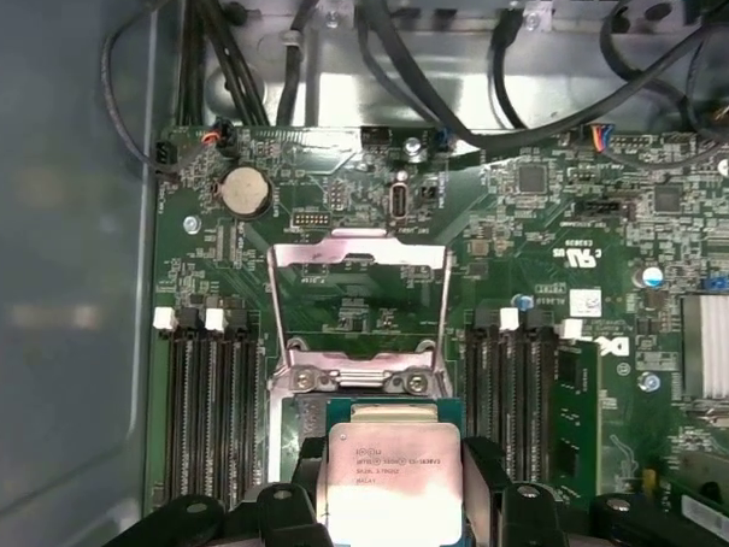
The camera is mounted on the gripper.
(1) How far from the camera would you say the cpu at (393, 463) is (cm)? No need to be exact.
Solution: I'd estimate 15 centimetres.
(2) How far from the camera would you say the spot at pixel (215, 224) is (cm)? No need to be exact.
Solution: I'd estimate 21 centimetres.
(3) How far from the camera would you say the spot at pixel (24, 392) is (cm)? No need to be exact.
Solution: I'd estimate 14 centimetres.
